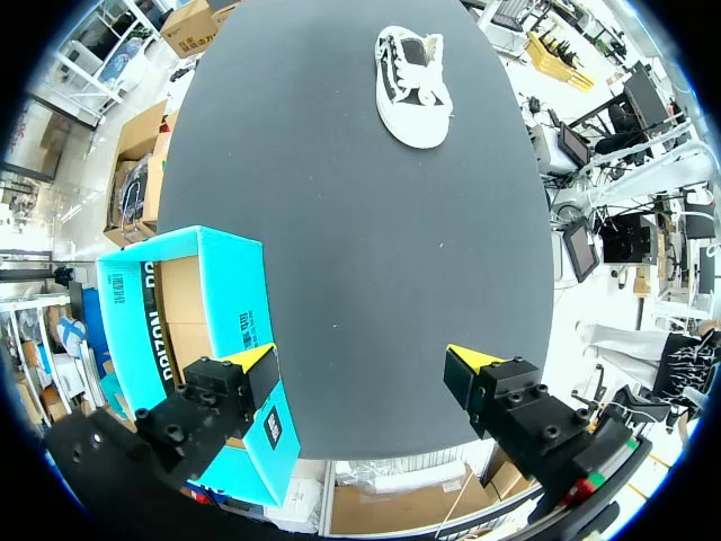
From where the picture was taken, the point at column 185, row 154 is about 302 mm away.
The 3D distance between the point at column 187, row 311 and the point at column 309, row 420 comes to 262 mm.
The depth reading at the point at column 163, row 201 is 303 mm.
